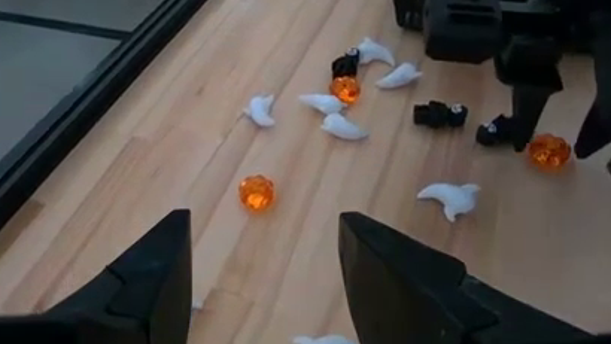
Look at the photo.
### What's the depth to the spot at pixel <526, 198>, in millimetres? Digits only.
306

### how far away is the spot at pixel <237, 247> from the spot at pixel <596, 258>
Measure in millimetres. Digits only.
195

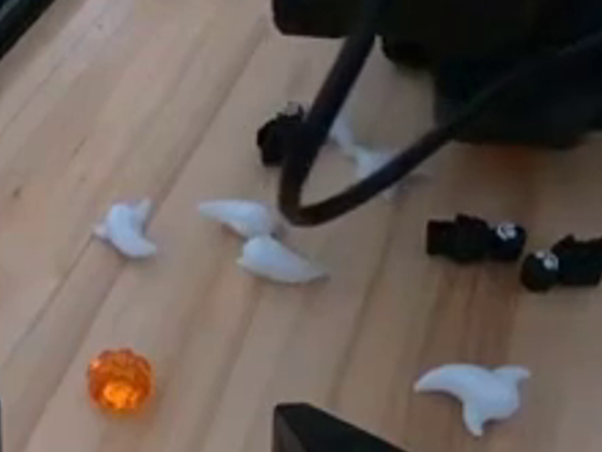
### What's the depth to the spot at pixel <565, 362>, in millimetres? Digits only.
322

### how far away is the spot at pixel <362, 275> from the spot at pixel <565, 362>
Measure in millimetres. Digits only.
76

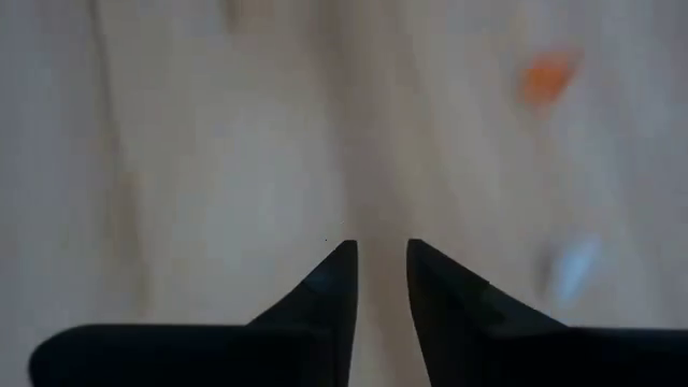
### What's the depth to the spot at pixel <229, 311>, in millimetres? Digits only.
175

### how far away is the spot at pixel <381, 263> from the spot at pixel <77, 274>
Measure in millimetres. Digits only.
157

